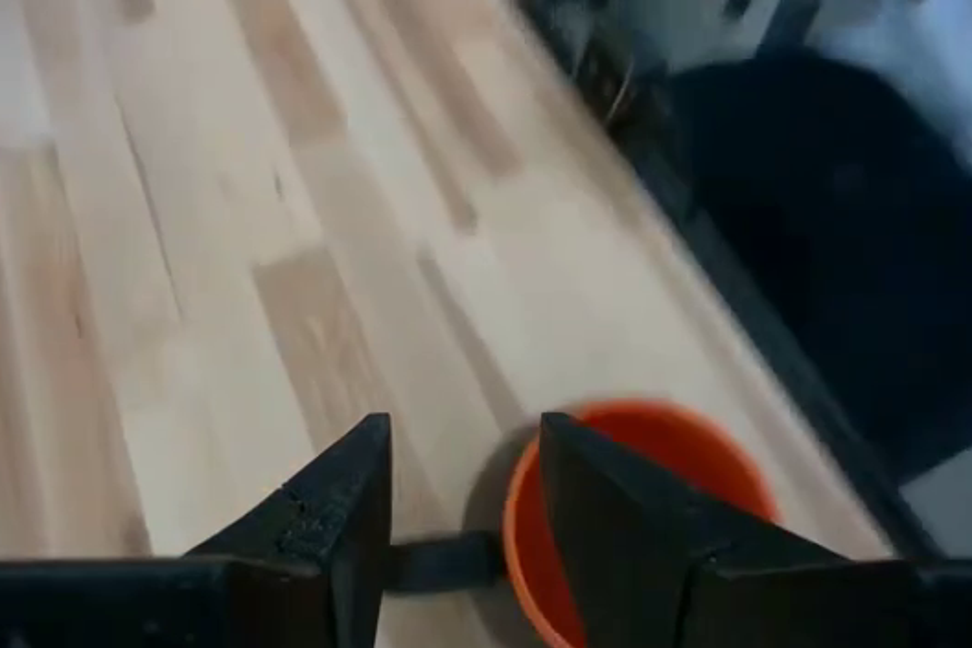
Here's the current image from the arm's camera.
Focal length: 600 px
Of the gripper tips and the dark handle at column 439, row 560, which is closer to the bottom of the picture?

the dark handle at column 439, row 560

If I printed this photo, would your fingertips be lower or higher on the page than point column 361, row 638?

higher

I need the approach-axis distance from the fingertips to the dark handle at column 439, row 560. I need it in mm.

131

